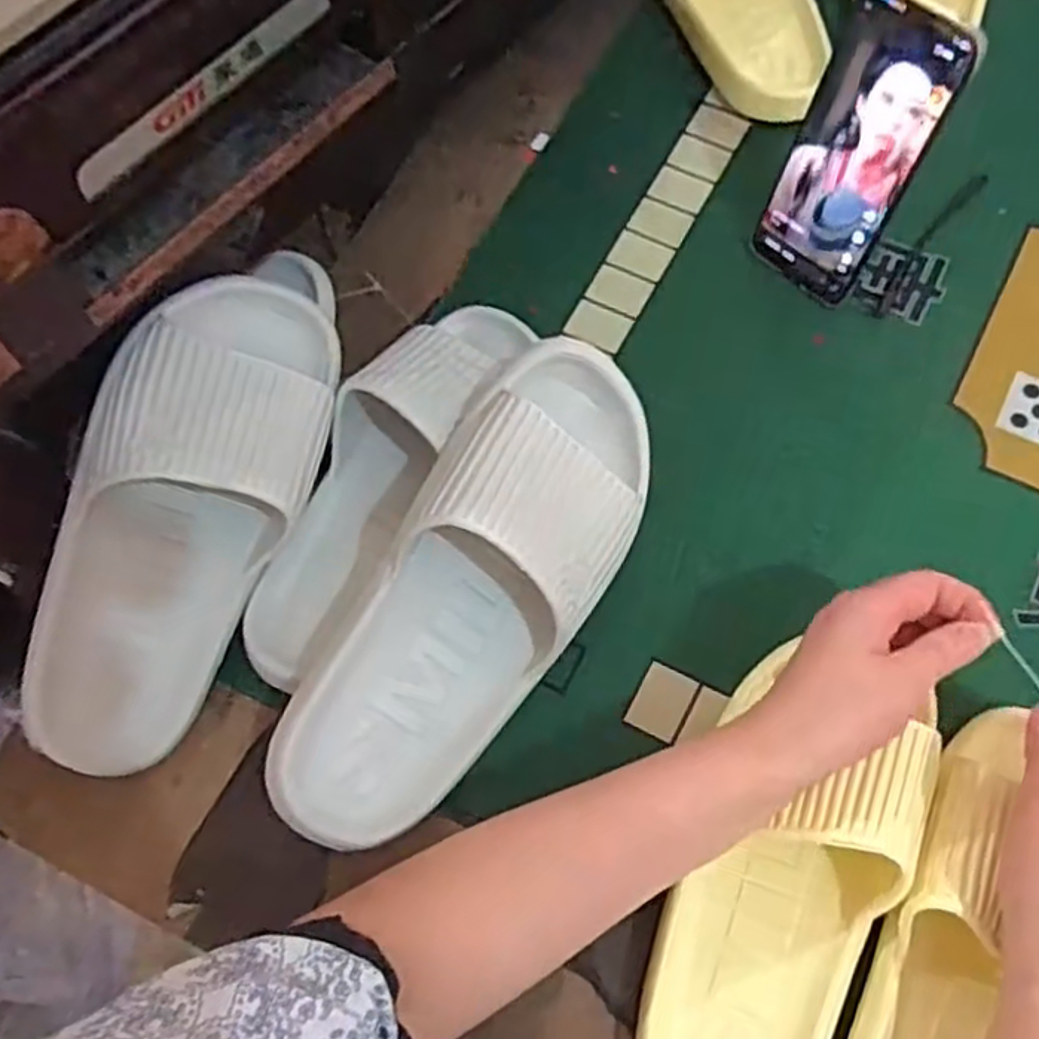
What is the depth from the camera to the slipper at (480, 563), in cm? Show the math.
Edges: (614, 362), (317, 846)
Physical size parallel to the image plane ~ 28.7 cm
Size in the image = sqrt((614 - 317)**2 + (846 - 362)**2) = 568 px
Focal length ~ 910 px
Distance = focal length * physical size / size in the image = 910 * 28.7 / 568 = 46.0 cm
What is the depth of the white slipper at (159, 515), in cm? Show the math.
Edges: (273, 259), (99, 777)
Physical size parallel to the image plane ~ 28.5 cm
Size in the image = sqrt((273 - 99)**2 + (777 - 259)**2) = 546 px
Distance = focal length * physical size / size in the image = 910 * 28.5 / 546 = 47.5 cm
